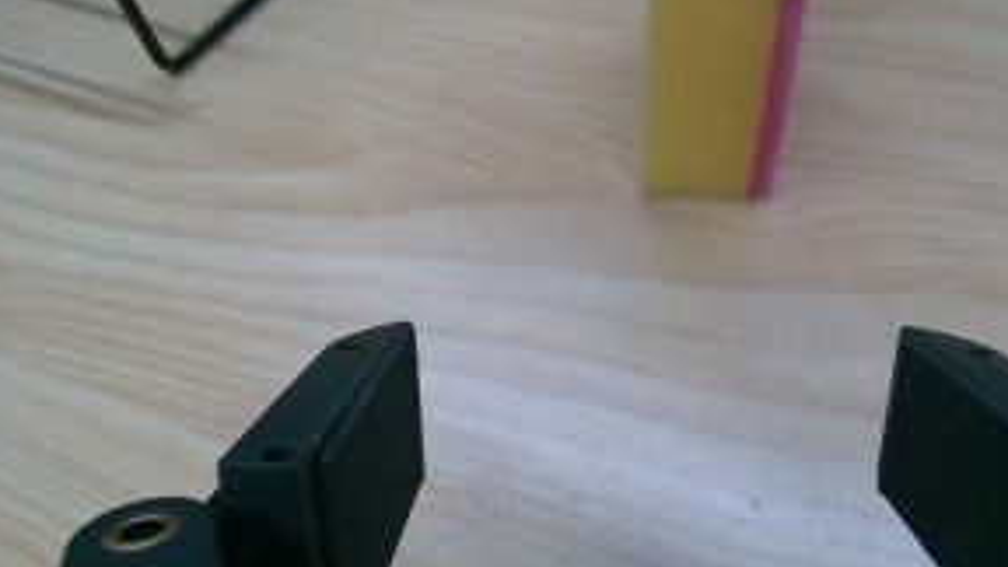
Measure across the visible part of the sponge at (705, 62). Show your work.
True size ≈ 2.8 cm
Edge pixels: (649, 60), (796, 66)
Apparent size = √((796 - 649)² + (66 - 60)²) = 147 px
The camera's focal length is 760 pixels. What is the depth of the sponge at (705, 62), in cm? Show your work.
Depth = focal length · true size / apparent size = 760 · 2.8 / 147 = 14.5 cm
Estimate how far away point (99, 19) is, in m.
0.237
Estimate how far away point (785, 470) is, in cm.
14.4
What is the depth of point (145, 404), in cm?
15.9
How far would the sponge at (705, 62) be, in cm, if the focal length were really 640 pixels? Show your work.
Depth = focal length · true size / apparent size = 640 · 2.8 / 147 = 12.2 cm
